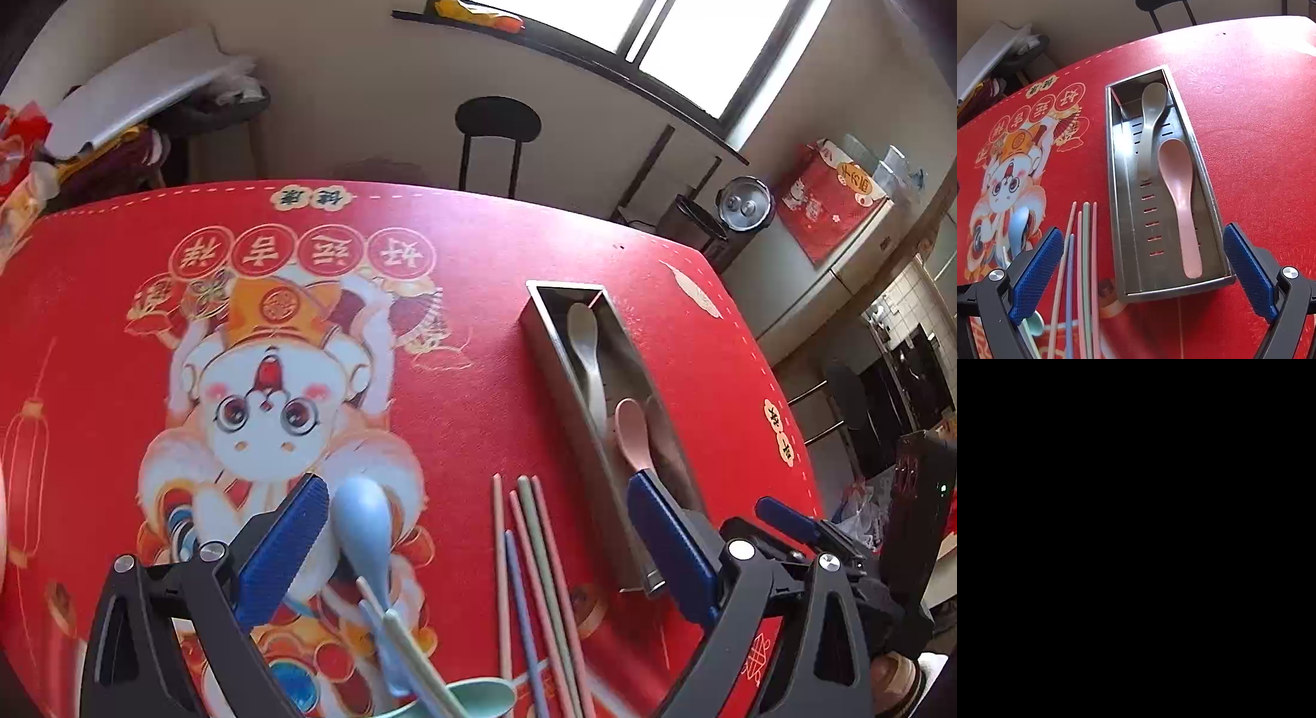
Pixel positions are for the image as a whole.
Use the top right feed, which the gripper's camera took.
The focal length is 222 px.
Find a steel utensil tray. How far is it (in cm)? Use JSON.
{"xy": [1207, 194], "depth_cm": 18.4}
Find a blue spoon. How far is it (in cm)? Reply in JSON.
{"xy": [1017, 230], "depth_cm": 26.4}
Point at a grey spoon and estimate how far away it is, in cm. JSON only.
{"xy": [1151, 119], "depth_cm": 28.2}
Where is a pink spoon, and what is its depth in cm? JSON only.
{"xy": [1179, 194], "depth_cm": 22.0}
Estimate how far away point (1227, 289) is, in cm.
17.3
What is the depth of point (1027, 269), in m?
0.075
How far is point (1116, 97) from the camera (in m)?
0.321
